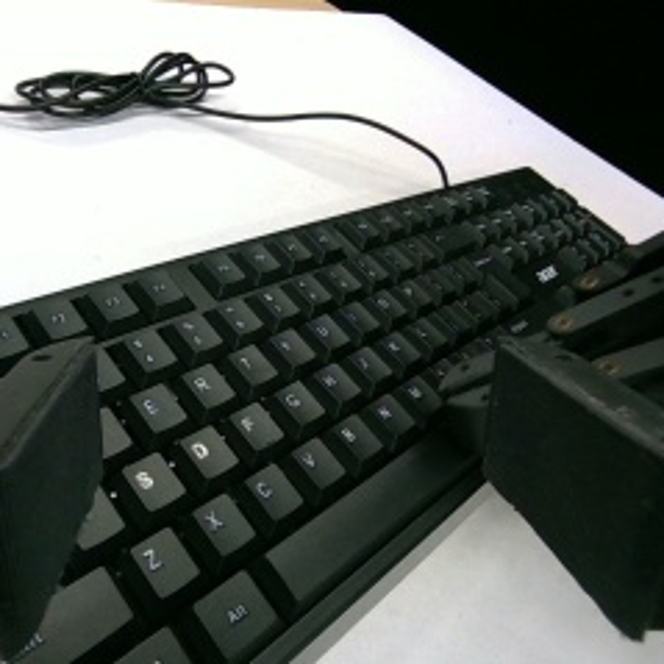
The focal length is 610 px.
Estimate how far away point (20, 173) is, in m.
0.265
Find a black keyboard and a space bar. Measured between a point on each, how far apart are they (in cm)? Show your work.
Black keyboard: at (284, 343), depth ~ 20.9 cm
Space bar: at (309, 562), depth ~ 15.9 cm
Difference across the image ~ 5.7 cm
Depth difference = 20.9 - 15.9 = 5.0 cm
Distance = sqrt(difference across the image**2 + depth difference**2) = sqrt(5.7**2 + 5.0**2) = 7.6 cm
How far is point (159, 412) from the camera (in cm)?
17.4
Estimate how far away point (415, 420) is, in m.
0.211
